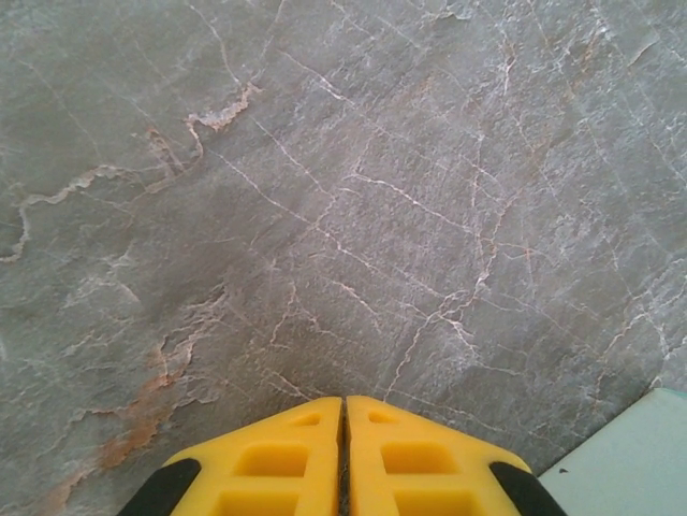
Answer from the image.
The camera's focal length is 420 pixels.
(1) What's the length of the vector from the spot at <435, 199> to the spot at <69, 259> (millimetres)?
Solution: Close to 77 millimetres.
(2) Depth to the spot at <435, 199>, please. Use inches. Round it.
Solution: It's roughly 4 inches from the lens.
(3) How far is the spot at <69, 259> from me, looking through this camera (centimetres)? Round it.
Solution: Somewhere near 8 centimetres.
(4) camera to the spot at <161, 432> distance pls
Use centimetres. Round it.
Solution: I'd estimate 9 centimetres.
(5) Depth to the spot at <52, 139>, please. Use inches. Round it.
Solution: Maybe 3 inches.
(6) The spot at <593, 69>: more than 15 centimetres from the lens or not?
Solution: No
